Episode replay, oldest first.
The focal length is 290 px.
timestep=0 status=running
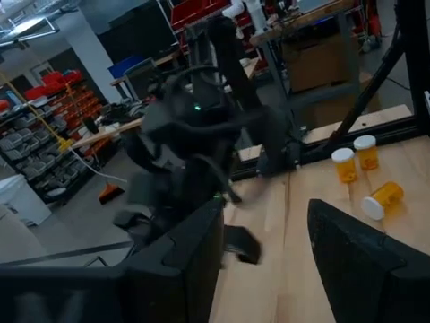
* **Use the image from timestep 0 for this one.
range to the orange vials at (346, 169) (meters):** 0.6
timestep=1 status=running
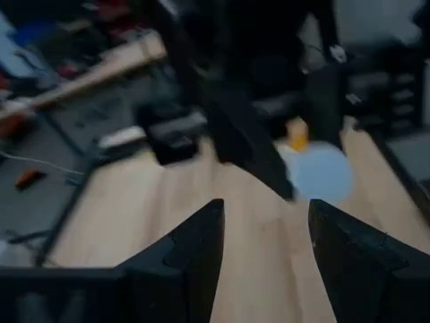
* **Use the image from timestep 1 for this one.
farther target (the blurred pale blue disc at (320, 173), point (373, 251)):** blurred pale blue disc at (320, 173)
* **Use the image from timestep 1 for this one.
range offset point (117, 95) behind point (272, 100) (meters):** 3.7
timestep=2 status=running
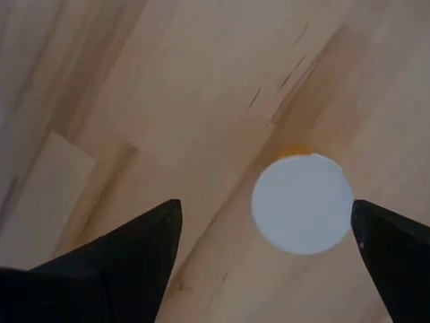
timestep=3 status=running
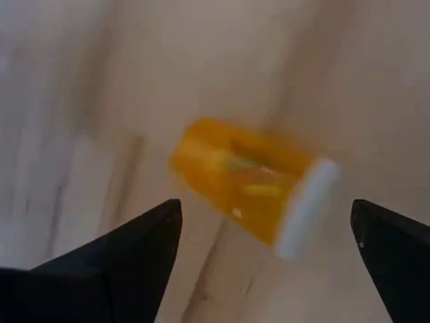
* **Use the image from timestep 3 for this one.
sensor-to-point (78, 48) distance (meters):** 0.2
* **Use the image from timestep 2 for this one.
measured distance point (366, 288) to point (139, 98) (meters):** 0.2
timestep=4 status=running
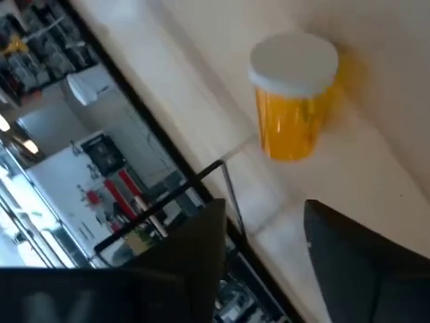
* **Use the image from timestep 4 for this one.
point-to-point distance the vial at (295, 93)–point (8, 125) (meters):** 5.2
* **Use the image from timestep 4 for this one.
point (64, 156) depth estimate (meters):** 4.4
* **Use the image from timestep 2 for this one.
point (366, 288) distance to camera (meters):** 0.2
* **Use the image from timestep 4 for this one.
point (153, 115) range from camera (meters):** 0.5
